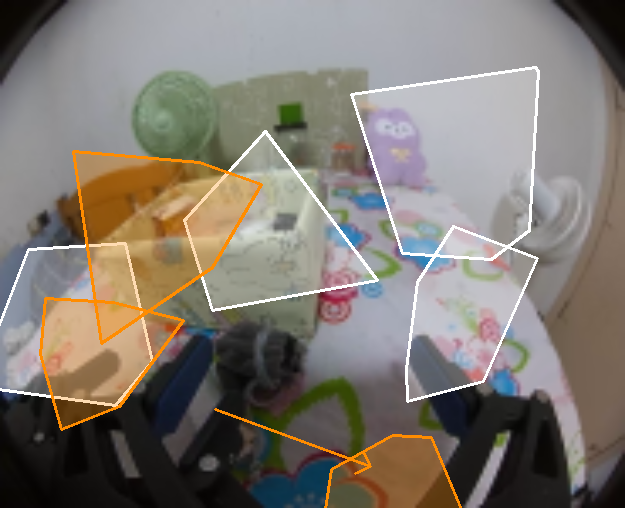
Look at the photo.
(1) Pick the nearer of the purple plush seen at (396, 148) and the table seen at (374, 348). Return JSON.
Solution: {"estimate": "table"}
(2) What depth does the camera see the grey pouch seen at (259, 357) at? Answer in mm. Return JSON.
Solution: {"estimate_mm": 139}
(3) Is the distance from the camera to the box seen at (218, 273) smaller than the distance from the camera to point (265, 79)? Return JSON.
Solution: {"estimate": true}
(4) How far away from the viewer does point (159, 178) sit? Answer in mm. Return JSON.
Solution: {"estimate_mm": 621}
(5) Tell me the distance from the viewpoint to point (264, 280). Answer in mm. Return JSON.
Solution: {"estimate_mm": 154}
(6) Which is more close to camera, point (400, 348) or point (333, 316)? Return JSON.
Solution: {"estimate": "point (400, 348)"}
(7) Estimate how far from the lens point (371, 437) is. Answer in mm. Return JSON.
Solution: {"estimate_mm": 122}
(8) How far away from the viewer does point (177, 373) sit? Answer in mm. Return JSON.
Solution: {"estimate_mm": 75}
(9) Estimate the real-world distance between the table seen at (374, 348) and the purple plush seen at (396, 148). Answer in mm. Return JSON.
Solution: {"estimate_mm": 433}
